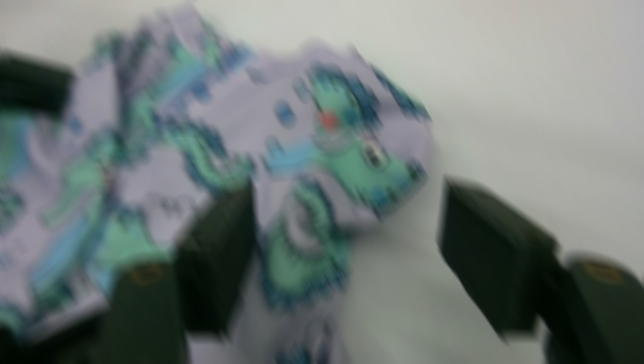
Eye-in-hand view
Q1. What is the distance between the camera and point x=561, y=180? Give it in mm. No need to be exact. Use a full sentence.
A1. In this image, the depth of point x=561, y=180 is roughly 138 millimetres.

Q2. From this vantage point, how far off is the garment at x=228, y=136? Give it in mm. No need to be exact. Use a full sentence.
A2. The garment at x=228, y=136 appears at a camera distance of 158 millimetres.

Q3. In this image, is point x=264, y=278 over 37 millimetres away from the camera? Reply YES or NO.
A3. YES

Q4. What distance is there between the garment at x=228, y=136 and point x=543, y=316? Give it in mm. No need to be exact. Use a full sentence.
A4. From the garment at x=228, y=136 to point x=543, y=316 it is 137 millimetres.

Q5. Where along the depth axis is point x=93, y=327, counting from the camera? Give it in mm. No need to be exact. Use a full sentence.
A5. The scene depth at point x=93, y=327 is 65 millimetres.

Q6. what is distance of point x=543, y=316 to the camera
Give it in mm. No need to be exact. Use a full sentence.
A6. The camera is separated from point x=543, y=316 by 68 millimetres.

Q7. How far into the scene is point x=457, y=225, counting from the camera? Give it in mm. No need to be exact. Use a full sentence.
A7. Along the camera's viewing axis, point x=457, y=225 is 89 millimetres out.

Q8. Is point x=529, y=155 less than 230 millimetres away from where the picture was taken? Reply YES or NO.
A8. YES

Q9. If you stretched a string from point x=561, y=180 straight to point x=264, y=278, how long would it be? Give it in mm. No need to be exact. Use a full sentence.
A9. A straight line from point x=561, y=180 to point x=264, y=278 would be 128 millimetres long.

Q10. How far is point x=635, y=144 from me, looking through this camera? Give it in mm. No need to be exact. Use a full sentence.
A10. The depth of point x=635, y=144 is 142 millimetres.

